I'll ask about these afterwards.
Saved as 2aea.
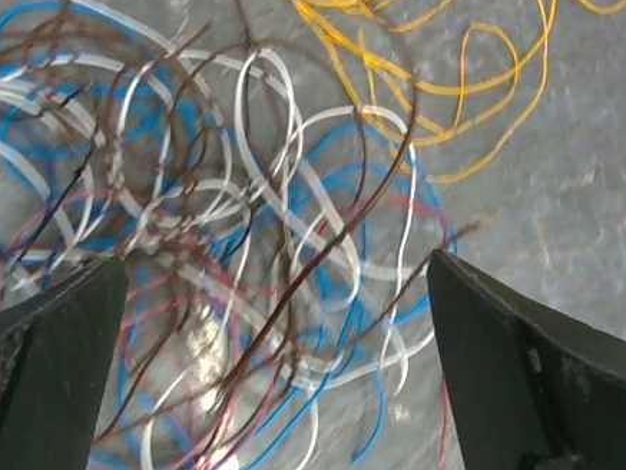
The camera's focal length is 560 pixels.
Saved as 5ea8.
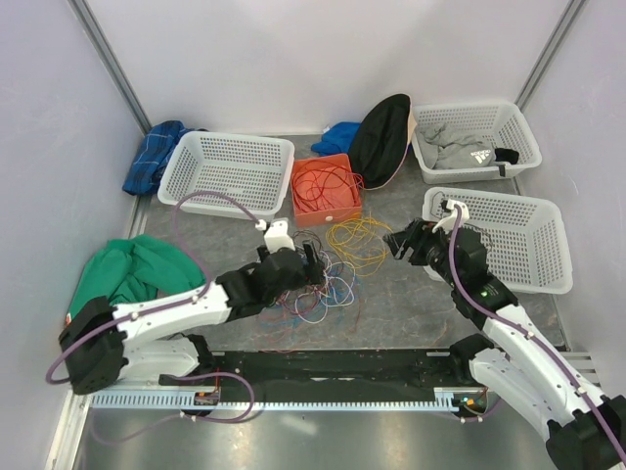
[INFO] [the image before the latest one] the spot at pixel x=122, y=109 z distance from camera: 0.22 metres
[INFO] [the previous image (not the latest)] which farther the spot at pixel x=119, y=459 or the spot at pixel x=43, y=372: The spot at pixel x=119, y=459
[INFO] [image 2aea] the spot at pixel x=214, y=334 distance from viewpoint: 0.25 metres
